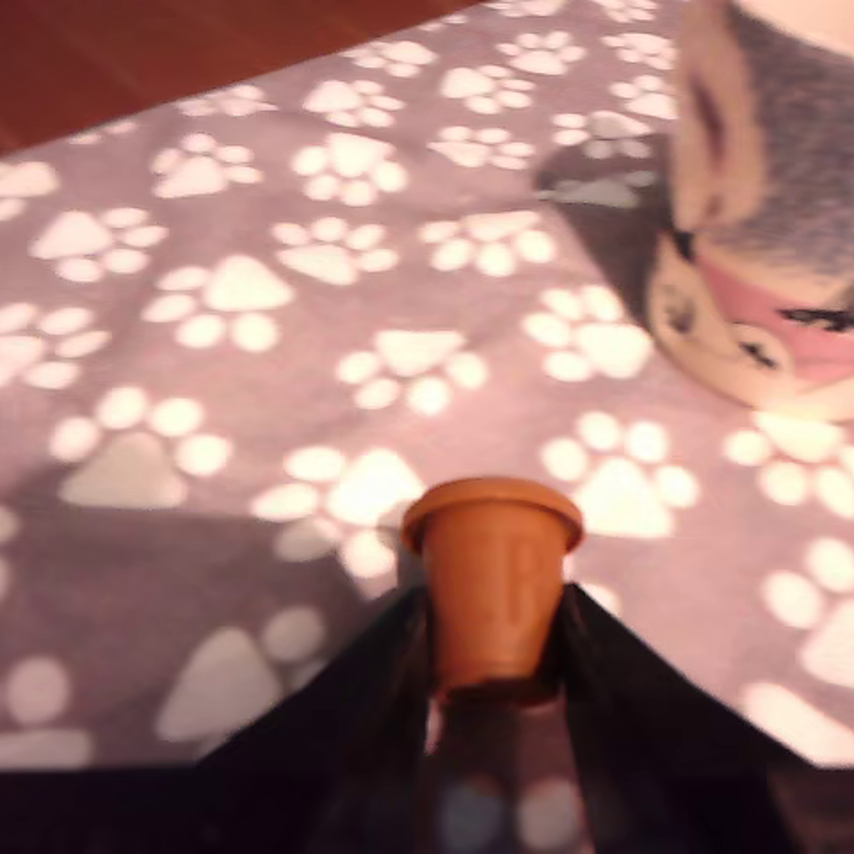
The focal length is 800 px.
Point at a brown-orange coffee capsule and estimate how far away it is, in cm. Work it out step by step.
Pixel: (491, 538)
Edge pixels: (482, 477), (521, 678)
Apparent span = √((521 − 482)² + (678 − 477)²) = 205 px
True span ≈ 3.0 cm
Distance from the camera = focal length × true span / apparent span = 800 × 3.0 / 205 = 11.7 cm
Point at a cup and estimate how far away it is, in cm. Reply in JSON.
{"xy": [842, 244], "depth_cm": 14.8}
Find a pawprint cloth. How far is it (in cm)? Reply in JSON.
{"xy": [198, 333], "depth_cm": 18.6}
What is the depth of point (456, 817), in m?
0.12
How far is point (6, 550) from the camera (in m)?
0.15
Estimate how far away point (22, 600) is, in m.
0.14
